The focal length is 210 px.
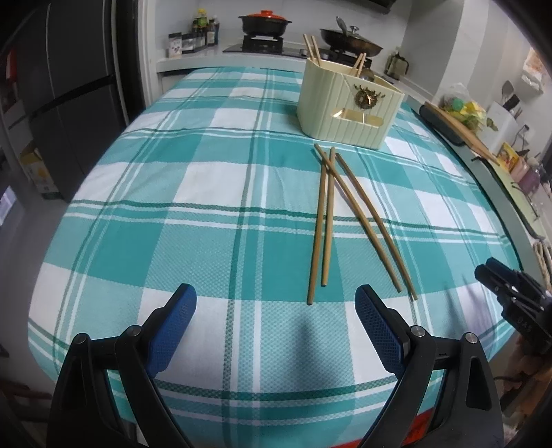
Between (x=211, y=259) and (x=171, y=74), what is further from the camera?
(x=171, y=74)

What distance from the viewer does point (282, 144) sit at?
0.30 m

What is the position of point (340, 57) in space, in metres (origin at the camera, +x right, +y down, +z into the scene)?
(0.314, -0.806, 0.730)

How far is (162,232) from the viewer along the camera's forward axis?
0.19m

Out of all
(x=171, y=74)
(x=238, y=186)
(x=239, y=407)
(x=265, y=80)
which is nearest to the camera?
(x=239, y=407)

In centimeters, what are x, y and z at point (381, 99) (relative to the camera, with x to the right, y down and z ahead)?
(16.9, -20.3, 26.1)

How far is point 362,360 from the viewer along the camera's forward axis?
0.14 m

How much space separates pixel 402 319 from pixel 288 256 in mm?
128

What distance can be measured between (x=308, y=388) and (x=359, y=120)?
1.184 feet

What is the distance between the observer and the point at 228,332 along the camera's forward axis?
146 mm

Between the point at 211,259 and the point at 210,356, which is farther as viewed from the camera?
the point at 211,259

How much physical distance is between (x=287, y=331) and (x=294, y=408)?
6.4 cm

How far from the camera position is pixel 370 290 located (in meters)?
0.10

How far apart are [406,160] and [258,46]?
813 mm

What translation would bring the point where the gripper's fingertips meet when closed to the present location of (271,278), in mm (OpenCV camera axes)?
(-2, 8, 48)

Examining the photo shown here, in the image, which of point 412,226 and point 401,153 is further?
point 401,153

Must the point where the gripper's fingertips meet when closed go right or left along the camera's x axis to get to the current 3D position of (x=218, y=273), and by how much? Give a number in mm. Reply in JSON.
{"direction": "left", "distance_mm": 47}

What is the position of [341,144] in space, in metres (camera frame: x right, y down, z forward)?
(0.115, -0.144, 0.332)

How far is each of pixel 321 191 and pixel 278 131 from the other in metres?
0.15

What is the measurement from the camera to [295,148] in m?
0.30

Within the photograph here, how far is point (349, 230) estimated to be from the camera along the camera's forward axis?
8.78 inches

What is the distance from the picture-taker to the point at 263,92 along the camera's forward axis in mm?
446

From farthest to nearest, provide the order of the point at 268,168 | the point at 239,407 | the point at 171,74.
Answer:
the point at 171,74
the point at 268,168
the point at 239,407

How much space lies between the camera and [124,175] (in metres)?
0.23

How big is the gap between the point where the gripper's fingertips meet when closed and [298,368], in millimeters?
73

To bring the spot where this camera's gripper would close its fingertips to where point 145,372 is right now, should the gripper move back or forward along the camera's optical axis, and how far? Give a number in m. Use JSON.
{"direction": "back", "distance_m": 0.083}

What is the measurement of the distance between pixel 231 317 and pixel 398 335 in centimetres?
12.4
